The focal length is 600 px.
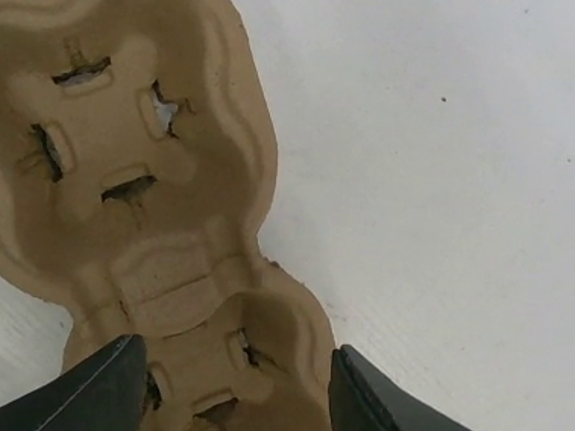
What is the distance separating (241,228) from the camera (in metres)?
0.212

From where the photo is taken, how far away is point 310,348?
23.0 centimetres

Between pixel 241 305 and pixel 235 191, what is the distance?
0.183ft

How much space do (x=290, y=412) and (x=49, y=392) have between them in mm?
170

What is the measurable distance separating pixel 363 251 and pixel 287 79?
0.091m

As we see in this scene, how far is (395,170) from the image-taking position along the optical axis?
11.75 inches

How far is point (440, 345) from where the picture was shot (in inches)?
12.84

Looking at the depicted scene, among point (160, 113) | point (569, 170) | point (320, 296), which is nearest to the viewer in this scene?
point (160, 113)

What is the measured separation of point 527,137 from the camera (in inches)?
12.51

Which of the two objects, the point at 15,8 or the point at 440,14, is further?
the point at 440,14

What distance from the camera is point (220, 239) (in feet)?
0.699

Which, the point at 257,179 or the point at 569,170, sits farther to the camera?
the point at 569,170

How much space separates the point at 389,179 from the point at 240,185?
0.357ft

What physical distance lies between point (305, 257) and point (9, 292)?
0.449 feet

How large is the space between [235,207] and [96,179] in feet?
0.194

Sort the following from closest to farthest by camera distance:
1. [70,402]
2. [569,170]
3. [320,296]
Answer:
[70,402] < [320,296] < [569,170]

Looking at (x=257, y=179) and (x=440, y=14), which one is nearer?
(x=257, y=179)

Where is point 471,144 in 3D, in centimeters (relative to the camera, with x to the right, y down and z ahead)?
(9.1, -3.5, 30.8)

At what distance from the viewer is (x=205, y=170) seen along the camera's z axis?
22.6cm

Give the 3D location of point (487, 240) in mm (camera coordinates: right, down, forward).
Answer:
(106, 14, 322)

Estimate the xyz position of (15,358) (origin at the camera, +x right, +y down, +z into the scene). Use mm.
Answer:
(-123, 65, 258)

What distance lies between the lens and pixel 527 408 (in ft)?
1.161

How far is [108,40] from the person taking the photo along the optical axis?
0.212 metres
